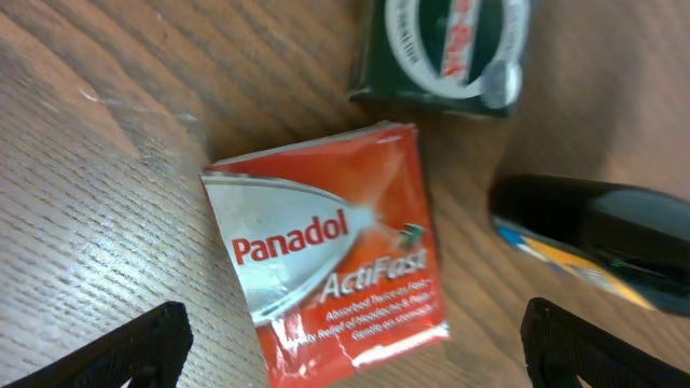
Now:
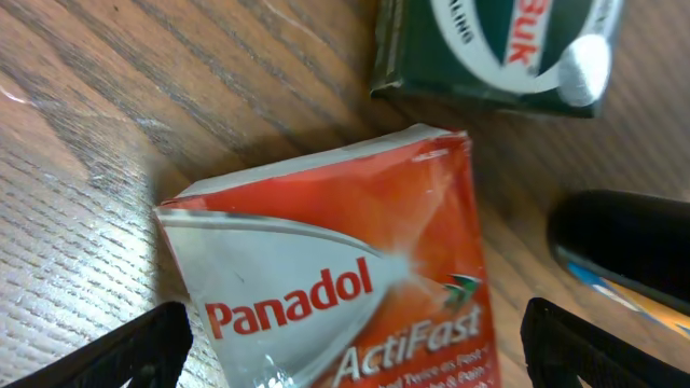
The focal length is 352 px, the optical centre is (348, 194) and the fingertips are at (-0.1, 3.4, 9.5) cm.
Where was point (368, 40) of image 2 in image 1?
[348, 59]
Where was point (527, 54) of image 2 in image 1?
[457, 71]
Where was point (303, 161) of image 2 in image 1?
[299, 144]
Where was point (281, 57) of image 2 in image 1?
[283, 71]
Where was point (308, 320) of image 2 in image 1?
[303, 251]
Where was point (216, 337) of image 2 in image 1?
[239, 263]
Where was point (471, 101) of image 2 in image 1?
[421, 104]
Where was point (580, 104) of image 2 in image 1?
[497, 106]
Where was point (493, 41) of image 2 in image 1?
[433, 62]
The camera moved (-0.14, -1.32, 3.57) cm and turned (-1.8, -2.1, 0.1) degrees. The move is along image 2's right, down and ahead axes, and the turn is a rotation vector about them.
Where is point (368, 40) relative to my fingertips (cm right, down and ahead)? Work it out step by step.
Match in image 1: (348, 59)
Lens distortion: small
With the camera's turn undone = (348, 59) rotated by (1.8, 2.1, -0.1) degrees = (361, 46)
Shift in x = 361 - 368 = -7 px, too small to triangulate
Depth: about 10.5 cm
Right of the camera = (x - centre x) * depth / focal length = (368 - 348) * 10.5 / 352 = 0.6 cm
Down from the camera = (y - centre y) * depth / focal length = (40 - 194) * 10.5 / 352 = -4.6 cm
Offset = (right, down, depth) - fingertips = (0.6, -4.6, 10.5) - (-0.1, 3.4, 9.5) = (0.7, -8.0, 1.0) cm
Would the fingertips close on that exact spot? no
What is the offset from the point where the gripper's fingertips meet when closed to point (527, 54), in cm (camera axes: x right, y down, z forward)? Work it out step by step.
Match in image 1: (457, 71)
Lens distortion: small
With the camera's turn undone = (457, 71) rotated by (1.8, 2.1, -0.1) degrees = (472, 57)
Shift in x = 472 - 527 = -55 px
Pixels from centre = 472 - 348 = 124 px
Depth = (focal length * move right - pixels from centre * move ahead) / shift = (352 * (-0.14) - 124 * 3.57) / (-55) = (-49.28 - 442.68) / (-55) = -491.96 / (-55) = 8.9 cm
Right of the camera = (x - centre x) * depth / focal length = (527 - 348) * 8.9 / 352 = 4.5 cm
Down from the camera = (y - centre y) * depth / focal length = (54 - 194) * 8.9 / 352 = -3.5 cm
Offset = (right, down, depth) - fingertips = (4.5, -3.5, 8.9) - (-0.1, 3.4, 9.5) = (4.6, -6.9, -0.6) cm
Would the fingertips close on that exact spot? no
